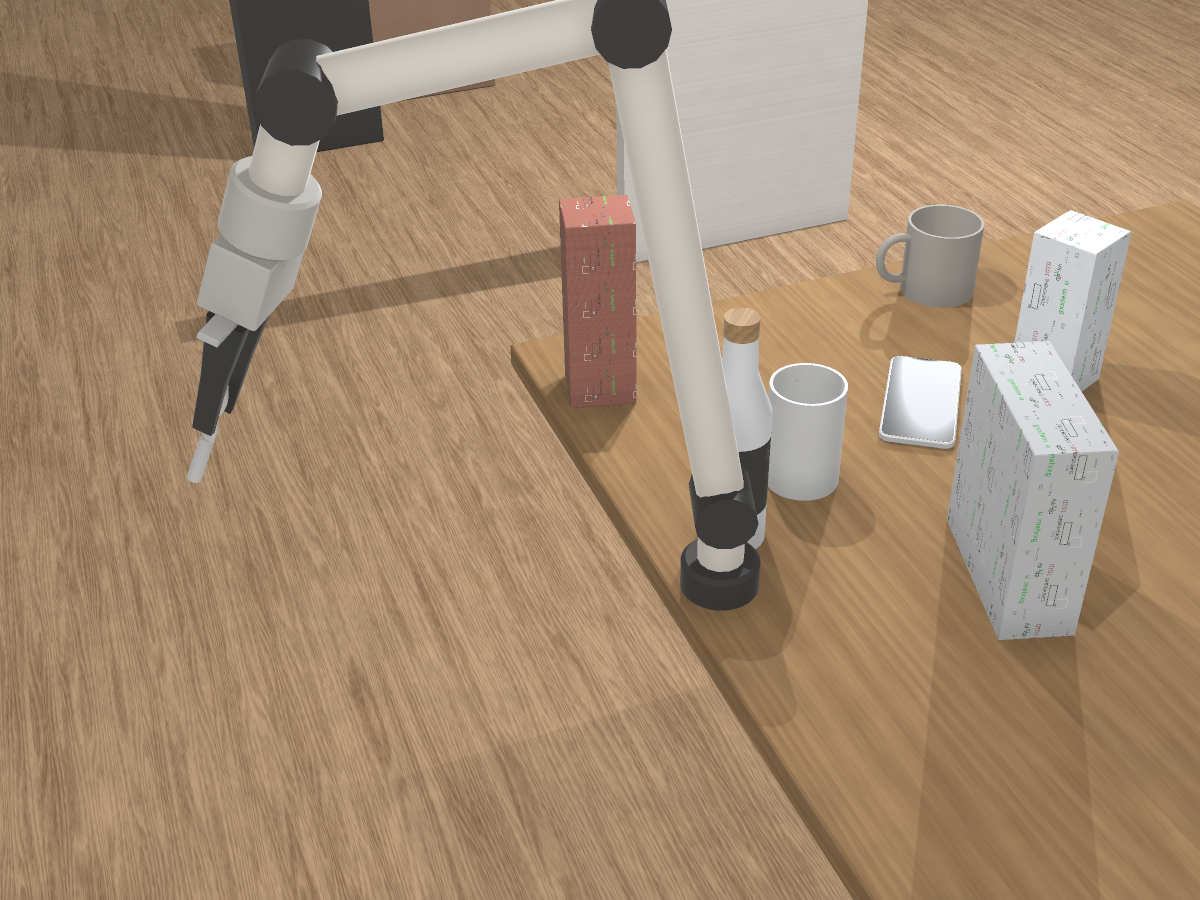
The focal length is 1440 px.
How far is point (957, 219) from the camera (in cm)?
166.3
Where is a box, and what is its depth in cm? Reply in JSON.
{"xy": [599, 299], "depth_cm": 141.9}
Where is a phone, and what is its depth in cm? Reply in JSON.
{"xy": [921, 402], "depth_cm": 147.6}
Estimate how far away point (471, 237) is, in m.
3.196
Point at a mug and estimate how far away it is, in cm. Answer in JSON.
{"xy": [806, 430], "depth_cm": 131.3}
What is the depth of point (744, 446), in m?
1.227
